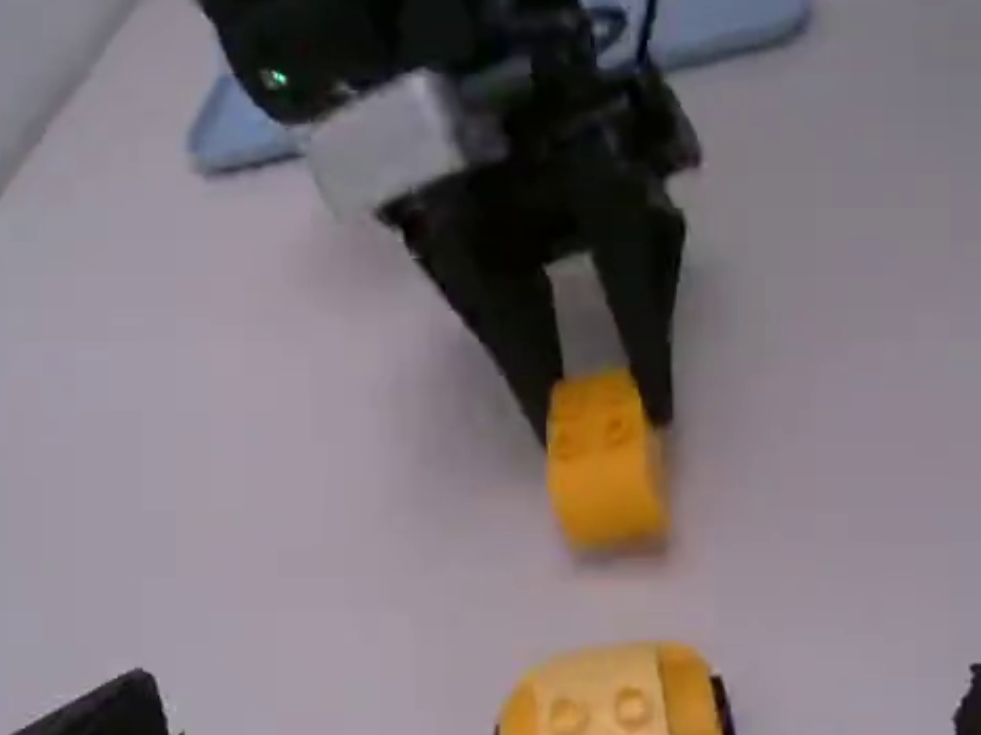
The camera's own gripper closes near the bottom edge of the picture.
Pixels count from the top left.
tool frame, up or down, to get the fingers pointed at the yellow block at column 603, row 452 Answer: down
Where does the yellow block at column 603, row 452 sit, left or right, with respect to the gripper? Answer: right
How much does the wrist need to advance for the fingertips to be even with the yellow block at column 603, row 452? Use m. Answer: 0.15
